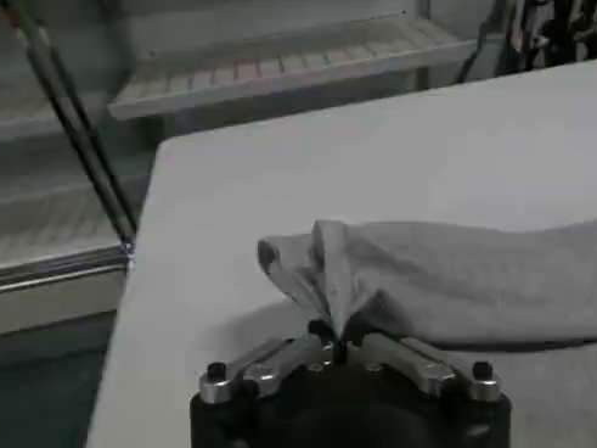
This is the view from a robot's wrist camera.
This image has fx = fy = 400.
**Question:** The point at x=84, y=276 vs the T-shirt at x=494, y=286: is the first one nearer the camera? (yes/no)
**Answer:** No.

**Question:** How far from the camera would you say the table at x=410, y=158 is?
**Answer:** Approximately 479 mm.

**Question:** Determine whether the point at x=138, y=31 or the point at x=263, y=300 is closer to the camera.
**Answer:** The point at x=263, y=300.

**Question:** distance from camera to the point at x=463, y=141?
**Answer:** Approximately 494 mm.

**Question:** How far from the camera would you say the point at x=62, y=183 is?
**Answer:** Approximately 1451 mm.

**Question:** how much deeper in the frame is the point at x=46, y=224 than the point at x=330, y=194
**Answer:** Approximately 865 mm.

